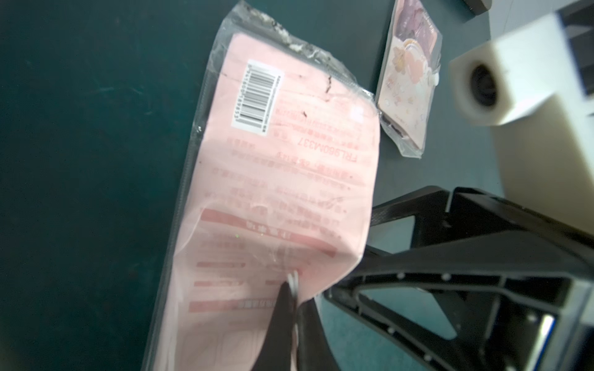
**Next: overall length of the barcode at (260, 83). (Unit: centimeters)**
Maybe 2.9 centimeters.

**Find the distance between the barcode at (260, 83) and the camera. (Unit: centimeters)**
The depth is 8.8 centimeters.

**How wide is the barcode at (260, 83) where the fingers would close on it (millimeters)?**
About 14 millimeters, judging by the image.

